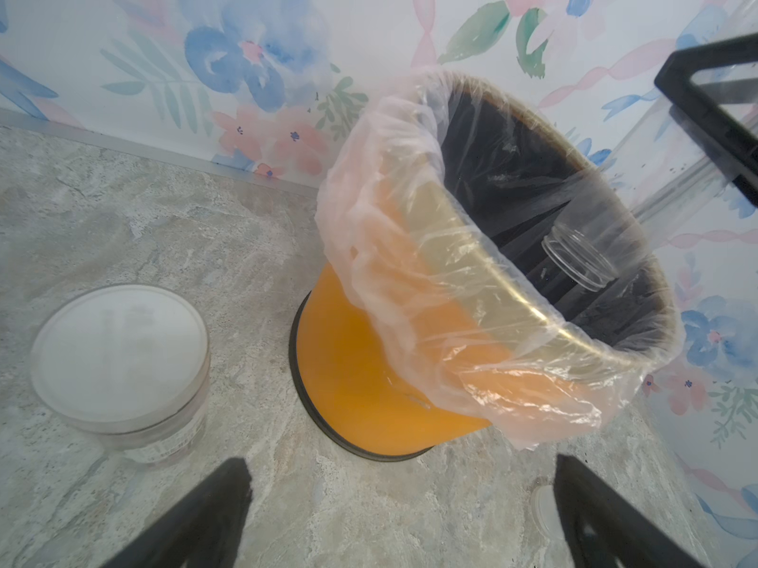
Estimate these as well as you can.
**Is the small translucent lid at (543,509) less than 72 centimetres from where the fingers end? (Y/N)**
Y.

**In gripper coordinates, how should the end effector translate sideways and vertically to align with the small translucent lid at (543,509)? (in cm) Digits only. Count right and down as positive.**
17.7, 32.7

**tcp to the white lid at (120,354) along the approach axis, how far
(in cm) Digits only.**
5.3

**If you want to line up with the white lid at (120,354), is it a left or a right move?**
left

